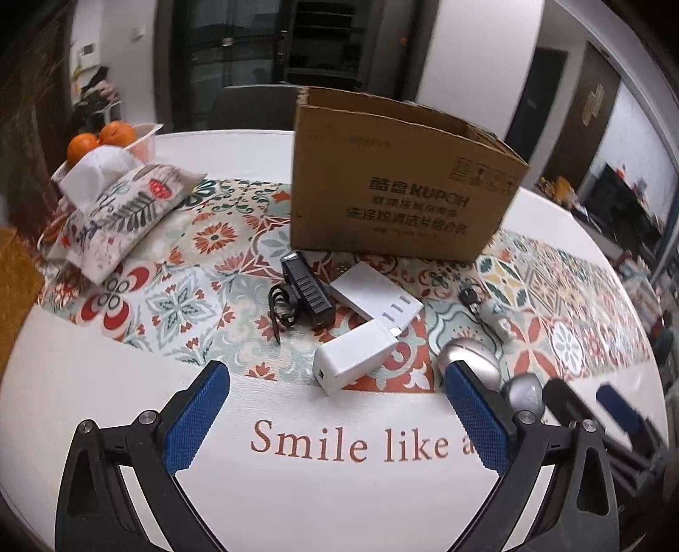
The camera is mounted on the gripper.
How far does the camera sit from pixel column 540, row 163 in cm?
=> 187.2 cm
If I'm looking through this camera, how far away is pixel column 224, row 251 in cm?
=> 25.8 cm
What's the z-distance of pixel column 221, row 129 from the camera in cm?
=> 58.8 cm
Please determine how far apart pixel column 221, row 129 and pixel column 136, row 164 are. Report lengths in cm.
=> 45.5 cm
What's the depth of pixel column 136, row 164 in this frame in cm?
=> 24.2 cm
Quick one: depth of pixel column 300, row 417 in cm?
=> 16.8 cm
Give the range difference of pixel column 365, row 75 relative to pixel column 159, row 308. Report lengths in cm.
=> 96.6 cm
